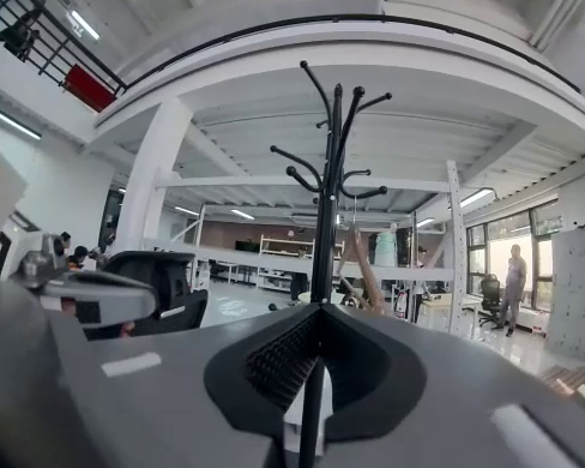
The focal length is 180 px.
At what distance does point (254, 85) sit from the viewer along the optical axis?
1.08 m

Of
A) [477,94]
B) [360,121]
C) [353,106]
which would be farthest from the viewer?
[360,121]

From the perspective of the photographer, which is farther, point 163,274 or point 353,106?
point 163,274

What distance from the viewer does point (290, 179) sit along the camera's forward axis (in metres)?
0.90

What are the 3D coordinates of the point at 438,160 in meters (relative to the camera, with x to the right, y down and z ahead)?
(1.972, -1.002, 1.856)

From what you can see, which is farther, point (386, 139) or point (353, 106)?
point (386, 139)

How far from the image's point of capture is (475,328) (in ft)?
6.78

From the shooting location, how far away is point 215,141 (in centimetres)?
232.9

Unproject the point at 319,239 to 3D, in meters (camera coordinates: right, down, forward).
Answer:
(0.063, 0.013, 0.423)

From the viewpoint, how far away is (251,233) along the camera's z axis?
5390 millimetres

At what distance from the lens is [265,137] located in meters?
2.14

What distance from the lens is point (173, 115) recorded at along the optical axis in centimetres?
125.5

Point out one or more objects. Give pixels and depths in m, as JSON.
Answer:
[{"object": "rack", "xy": [327, 216], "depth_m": 0.418}]

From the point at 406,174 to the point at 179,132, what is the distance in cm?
301.0

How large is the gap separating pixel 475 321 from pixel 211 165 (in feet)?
18.11

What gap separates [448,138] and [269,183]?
6.876ft

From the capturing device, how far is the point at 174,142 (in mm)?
1337

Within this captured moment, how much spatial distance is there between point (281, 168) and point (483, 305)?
537.2 cm
